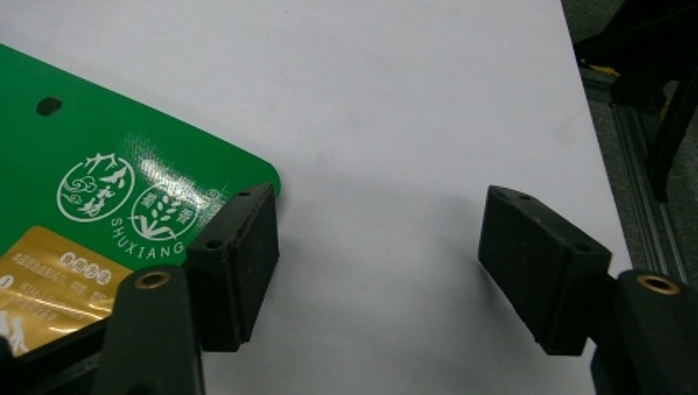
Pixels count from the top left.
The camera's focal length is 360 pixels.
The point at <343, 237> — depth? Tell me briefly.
The point at <343, 237> appears at a camera distance of 10.9 cm.

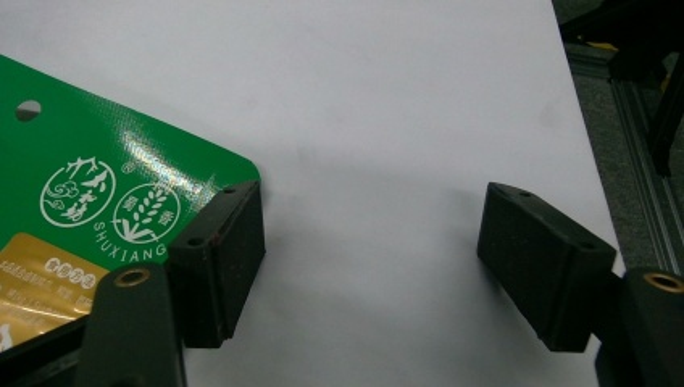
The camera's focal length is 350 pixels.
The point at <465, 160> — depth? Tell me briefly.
The point at <465, 160> appears at a camera distance of 12.0 cm.

